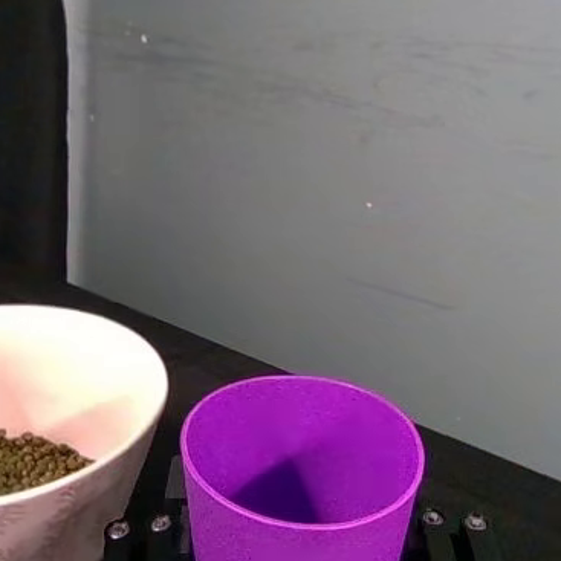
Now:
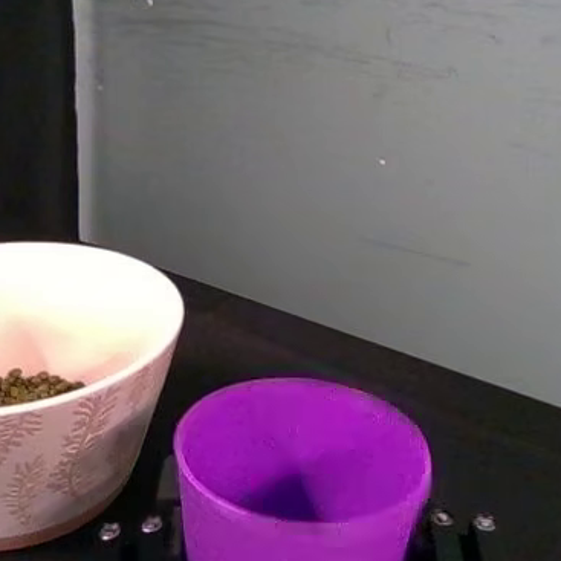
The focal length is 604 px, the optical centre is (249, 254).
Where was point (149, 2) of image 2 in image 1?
[142, 39]
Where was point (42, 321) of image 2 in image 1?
[27, 383]
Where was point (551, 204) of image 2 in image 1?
[532, 252]
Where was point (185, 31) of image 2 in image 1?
[178, 69]
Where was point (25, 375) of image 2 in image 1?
[9, 436]
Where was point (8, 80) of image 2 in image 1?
[1, 111]
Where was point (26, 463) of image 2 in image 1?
[8, 549]
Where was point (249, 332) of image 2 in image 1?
hidden
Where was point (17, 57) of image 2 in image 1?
[10, 89]
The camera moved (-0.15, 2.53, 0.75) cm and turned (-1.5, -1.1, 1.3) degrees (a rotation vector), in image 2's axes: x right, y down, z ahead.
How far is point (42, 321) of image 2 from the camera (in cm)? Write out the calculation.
Same point in image 1: (27, 383)
Lens distortion: small
With the camera's turn undone = (27, 383) rotated by (1.5, 1.1, -1.3) degrees = (44, 371)
Disparity in y = 371 - 321 = 50 px
Pixels from centre = 371 - 254 = 117 px
Depth = (focal length × move down - pixels from centre × move ahead) / disparity = (604 × 2.53 - 117 × 0.75) / 50 = (1528.12 - 87.75) / 50 = 1440.37 / 50 = 28.8 cm
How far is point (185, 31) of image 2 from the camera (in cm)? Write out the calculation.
Same point in image 1: (178, 69)
Lens distortion: small
With the camera's turn undone = (178, 69) rotated by (1.5, 1.1, -1.3) degrees = (185, 54)
Disparity in y = 54 - 31 = 23 px
Pixels from centre = 54 - 254 = -200 px
Depth = (focal length × move down - pixels from centre × move ahead) / disparity = (604 × 2.53 - (-200) × 0.75) / 23 = (1528.12 - (-150)) / 23 = 1678.12 / 23 = 73.0 cm
